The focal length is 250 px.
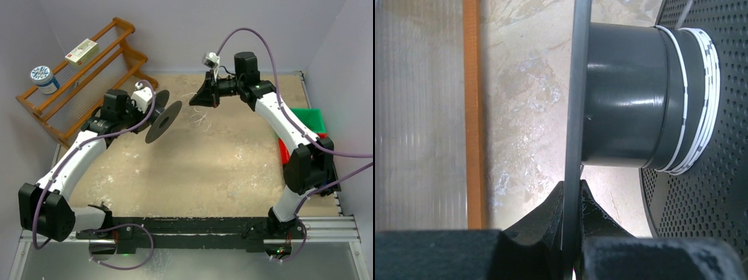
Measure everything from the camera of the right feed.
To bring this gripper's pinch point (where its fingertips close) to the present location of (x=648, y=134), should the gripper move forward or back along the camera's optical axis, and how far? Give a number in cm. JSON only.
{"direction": "back", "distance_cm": 3.6}

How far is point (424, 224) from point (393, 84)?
0.683 ft

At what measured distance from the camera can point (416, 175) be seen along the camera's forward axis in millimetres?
378

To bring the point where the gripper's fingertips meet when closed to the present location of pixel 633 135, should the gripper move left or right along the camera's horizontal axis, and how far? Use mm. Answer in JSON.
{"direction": "right", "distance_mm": 26}

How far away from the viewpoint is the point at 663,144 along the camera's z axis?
11.2 centimetres

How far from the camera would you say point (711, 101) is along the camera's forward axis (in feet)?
0.33

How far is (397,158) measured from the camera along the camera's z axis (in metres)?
0.39

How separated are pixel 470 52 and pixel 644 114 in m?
0.30

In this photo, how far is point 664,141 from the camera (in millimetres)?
111

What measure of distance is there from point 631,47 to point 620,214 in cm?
24.4

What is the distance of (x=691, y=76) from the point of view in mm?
104

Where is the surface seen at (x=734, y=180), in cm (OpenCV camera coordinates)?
(6.6, 1.5, 8.8)

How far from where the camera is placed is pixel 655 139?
113 millimetres

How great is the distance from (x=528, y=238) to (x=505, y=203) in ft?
0.96

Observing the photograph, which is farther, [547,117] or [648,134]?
[547,117]

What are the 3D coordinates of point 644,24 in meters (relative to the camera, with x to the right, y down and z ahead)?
(0.108, -0.149, 0.313)

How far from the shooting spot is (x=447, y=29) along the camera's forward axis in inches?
14.90

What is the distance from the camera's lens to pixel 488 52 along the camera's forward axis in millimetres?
362

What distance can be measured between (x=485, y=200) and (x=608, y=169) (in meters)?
0.17

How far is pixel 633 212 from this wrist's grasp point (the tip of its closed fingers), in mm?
188

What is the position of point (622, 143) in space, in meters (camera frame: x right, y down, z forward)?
(0.029, 0.002, 0.116)

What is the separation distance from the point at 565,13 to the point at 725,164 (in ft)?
1.02

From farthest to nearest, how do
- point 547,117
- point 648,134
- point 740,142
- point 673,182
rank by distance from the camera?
1. point 547,117
2. point 673,182
3. point 648,134
4. point 740,142

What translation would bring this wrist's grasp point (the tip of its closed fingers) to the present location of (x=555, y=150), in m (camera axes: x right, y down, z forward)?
(-0.015, -0.012, 0.184)

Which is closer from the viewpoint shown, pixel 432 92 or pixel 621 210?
pixel 621 210

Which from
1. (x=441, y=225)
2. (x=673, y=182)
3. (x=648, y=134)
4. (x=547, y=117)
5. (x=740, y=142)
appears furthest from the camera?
(x=441, y=225)
